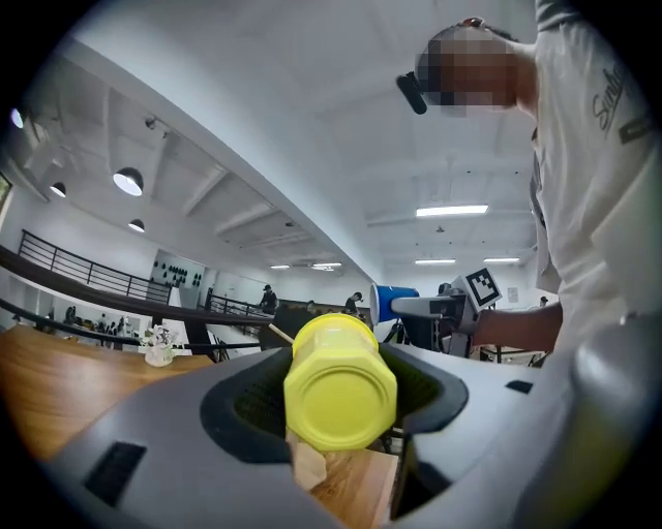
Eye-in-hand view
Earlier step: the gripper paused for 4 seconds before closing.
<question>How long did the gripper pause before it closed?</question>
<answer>It paused for 4 seconds.</answer>
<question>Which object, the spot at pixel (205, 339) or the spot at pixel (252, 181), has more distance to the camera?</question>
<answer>spot at pixel (205, 339)</answer>
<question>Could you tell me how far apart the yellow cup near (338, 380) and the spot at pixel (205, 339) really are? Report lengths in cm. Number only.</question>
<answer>588</answer>
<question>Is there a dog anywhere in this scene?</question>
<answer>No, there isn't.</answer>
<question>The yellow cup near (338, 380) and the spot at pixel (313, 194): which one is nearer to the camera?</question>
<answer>yellow cup near (338, 380)</answer>
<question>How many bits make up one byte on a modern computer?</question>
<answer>Eight bits</answer>
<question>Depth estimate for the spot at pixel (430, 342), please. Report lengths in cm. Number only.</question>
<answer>23</answer>
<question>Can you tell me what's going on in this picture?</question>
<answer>A gripper holds a yellow cup-like object above a wooden surface in a large white room, while a person in a light shirt stands at the right near another gripper holding something blue.</answer>
